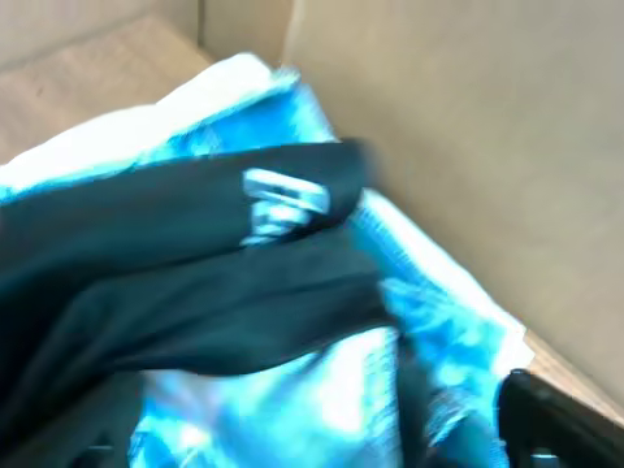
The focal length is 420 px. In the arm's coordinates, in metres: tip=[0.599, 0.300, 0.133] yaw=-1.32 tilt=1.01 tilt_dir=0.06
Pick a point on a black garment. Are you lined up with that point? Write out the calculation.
Black garment: pixel (86, 285)
Where the gripper would land if lowered vertically: (246, 429)
Gap right in the picture ≈ -0.058 m
Gap up in the picture ≈ 0.024 m
Picture right, in the arm's axes = (cos(yaw), sin(yaw)) = (cos(-1.32), sin(-1.32)) = (0.248, -0.969)
Picture up, in the arm's axes = (-sin(yaw), cos(yaw)) = (0.969, 0.248)
Move = gap right × picture right + gap up × picture up = -0.058 × (0.248, -0.969) + 0.024 × (0.969, 0.248) = (0.009, 0.062) m
Goal = tip + move = (0.599, 0.300) + (0.009, 0.062) = (0.608, 0.362) m
Length of the move = √(0.009² + 0.062²) = 0.063 m
Lined up (within 0.02 m)? 0.063 ≥ 0.02, so no
